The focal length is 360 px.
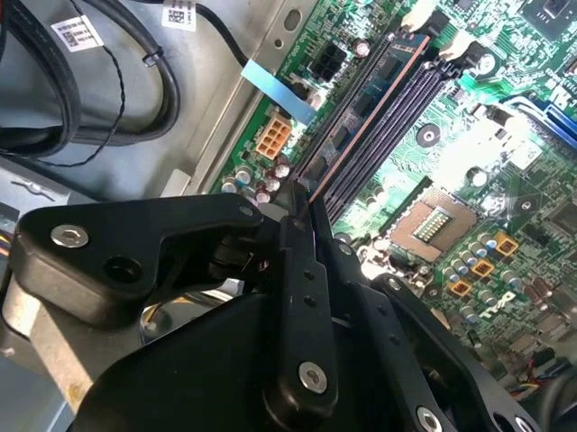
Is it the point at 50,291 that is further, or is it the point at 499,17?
the point at 499,17

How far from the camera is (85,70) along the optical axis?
17.5 centimetres

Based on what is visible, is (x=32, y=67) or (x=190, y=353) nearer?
(x=190, y=353)

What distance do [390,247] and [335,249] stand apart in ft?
0.320

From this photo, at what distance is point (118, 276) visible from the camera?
68 mm

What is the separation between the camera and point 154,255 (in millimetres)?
75

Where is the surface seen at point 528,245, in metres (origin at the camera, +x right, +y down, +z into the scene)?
(0.146, 0.018, 0.214)

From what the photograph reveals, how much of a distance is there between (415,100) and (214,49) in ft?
0.325

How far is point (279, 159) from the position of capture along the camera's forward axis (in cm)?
17.5

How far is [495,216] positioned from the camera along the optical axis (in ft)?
0.667

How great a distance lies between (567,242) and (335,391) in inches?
8.65

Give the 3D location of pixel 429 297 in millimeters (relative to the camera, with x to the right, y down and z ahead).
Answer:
(93, 54, 233)

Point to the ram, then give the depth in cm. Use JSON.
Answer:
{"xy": [375, 89], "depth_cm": 16.2}

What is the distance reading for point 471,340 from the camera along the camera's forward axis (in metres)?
0.250

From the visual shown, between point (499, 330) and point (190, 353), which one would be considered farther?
point (499, 330)

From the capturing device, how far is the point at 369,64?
15.8 centimetres

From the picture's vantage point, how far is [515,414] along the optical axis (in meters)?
0.080

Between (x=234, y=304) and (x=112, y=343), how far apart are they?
0.027m
